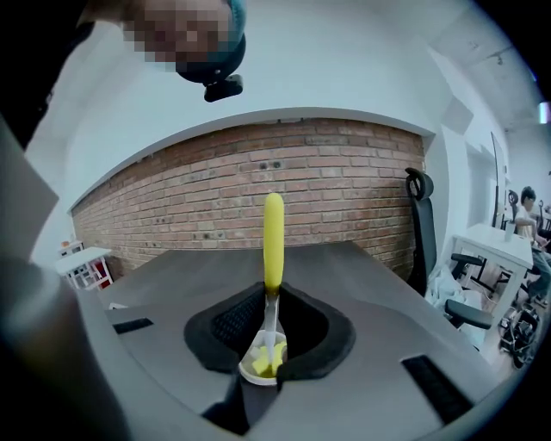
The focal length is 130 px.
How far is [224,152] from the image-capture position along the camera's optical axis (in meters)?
0.643

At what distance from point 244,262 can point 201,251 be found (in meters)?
0.355

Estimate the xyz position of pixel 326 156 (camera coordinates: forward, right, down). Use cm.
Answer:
(62.2, 27.5, -32.7)

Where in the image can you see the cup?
(263,363)

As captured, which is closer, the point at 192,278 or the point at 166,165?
the point at 192,278

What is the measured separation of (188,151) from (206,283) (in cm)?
73.2

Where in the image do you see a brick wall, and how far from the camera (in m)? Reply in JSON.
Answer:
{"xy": [257, 189], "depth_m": 0.673}

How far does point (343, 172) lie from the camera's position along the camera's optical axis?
63.1 centimetres

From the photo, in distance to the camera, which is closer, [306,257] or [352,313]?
[352,313]

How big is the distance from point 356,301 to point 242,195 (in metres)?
0.663

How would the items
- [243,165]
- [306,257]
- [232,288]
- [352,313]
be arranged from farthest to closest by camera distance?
[243,165]
[306,257]
[232,288]
[352,313]

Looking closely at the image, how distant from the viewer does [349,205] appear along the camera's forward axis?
660mm

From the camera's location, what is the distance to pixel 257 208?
68.9 centimetres

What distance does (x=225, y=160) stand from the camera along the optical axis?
651mm

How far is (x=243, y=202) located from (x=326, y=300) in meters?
0.582

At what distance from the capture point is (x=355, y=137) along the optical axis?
0.587m

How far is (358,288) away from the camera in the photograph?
0.331 metres

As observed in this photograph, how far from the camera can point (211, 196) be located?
69.1cm

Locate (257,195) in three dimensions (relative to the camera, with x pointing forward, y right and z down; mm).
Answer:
(678, -89, -122)
